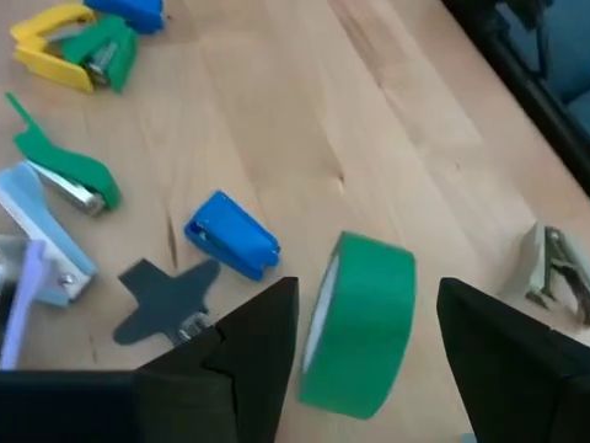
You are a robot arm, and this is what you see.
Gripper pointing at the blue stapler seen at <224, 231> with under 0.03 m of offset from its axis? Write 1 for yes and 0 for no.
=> 0
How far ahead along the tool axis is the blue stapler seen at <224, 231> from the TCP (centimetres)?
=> 4.9 cm.
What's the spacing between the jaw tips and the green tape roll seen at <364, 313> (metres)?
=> 0.005 m.
